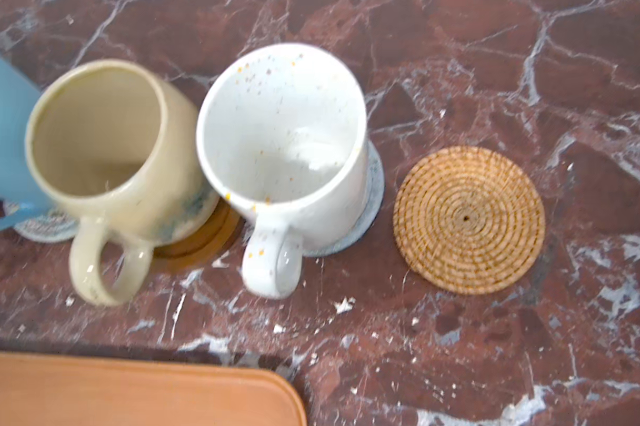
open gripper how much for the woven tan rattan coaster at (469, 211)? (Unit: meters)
0.106 m
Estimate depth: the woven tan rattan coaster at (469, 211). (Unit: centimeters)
26.1 cm
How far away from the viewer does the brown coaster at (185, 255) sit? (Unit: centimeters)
27.0 cm
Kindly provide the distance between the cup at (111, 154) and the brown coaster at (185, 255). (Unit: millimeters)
84 mm
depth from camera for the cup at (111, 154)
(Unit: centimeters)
25.6 cm
